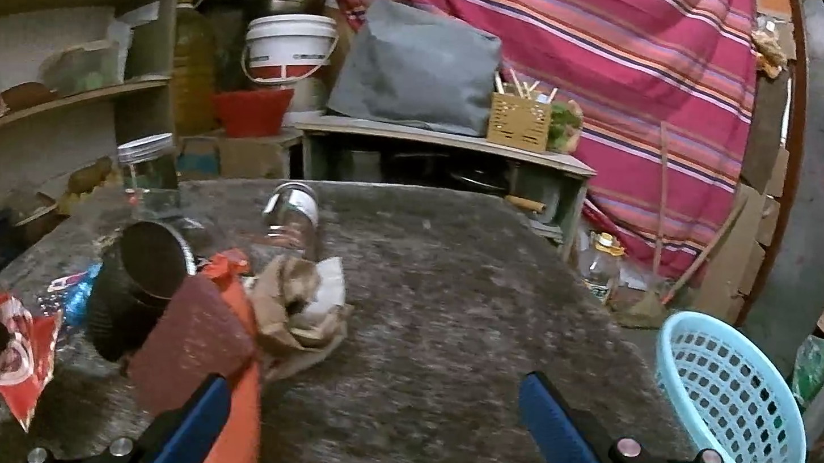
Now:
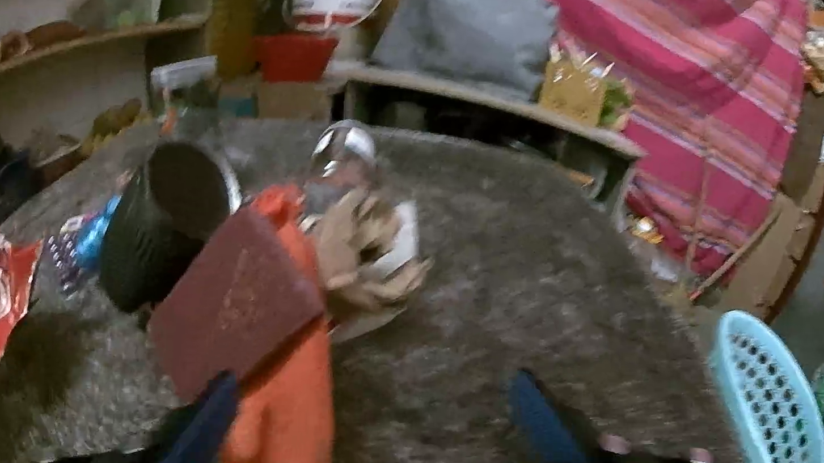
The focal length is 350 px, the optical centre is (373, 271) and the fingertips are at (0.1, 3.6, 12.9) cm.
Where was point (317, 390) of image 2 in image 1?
[249, 410]
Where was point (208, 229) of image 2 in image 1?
[170, 291]
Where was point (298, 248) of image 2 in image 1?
[238, 304]
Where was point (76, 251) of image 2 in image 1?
[64, 310]
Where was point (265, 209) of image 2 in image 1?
[213, 274]
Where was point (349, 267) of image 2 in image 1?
[278, 318]
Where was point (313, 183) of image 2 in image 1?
[259, 244]
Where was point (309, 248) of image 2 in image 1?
[249, 303]
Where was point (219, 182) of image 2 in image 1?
[178, 251]
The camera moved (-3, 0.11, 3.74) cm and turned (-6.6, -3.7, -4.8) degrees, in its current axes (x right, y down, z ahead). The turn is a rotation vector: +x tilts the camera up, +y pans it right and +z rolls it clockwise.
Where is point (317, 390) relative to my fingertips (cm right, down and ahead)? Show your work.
Same point in image 1: (249, 410)
Lens distortion: too large to triangulate
Depth ~ 10.5 cm
Right of the camera ~ -1.8 cm
Down from the camera ~ 3.7 cm
From the fingertips = (right, down, depth) - fingertips = (-1.8, 3.7, 10.5) - (0.1, 3.6, 12.9) = (-1.9, 0.1, -2.4) cm
If I closed now, would that point be between the fingertips? yes
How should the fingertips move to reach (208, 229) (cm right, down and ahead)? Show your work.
Same point in image 1: (170, 291)
Lens distortion: too large to triangulate
Depth ~ 14.9 cm
Right of the camera ~ -7.7 cm
Down from the camera ~ -2.0 cm
From the fingertips = (right, down, depth) - fingertips = (-7.7, -2.0, 14.9) - (0.1, 3.6, 12.9) = (-7.8, -5.6, 2.0) cm
If I closed now, would that point be between the fingertips? no
